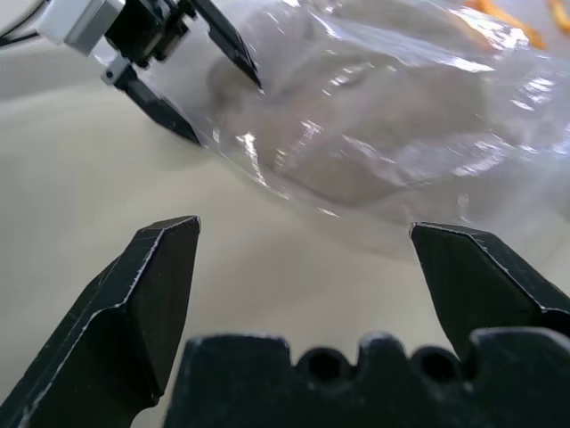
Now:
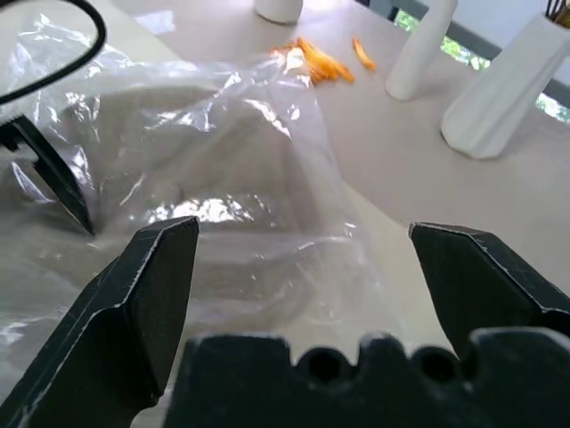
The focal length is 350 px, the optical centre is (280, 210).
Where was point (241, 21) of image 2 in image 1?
out of view
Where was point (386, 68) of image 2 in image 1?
out of view
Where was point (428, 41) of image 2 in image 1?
out of view
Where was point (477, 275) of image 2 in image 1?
on the gripper
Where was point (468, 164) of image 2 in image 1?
out of view
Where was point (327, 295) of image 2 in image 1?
hidden
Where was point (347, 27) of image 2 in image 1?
out of view
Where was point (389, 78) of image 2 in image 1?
out of view
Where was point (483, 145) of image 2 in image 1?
out of view
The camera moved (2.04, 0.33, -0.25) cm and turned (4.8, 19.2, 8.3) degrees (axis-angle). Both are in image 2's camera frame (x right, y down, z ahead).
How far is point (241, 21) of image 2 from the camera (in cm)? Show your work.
Match in image 1: out of view, so can't triangulate
Depth: about 44.2 cm
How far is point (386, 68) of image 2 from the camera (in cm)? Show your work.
Match in image 1: out of view, so can't triangulate
Depth: about 42.8 cm
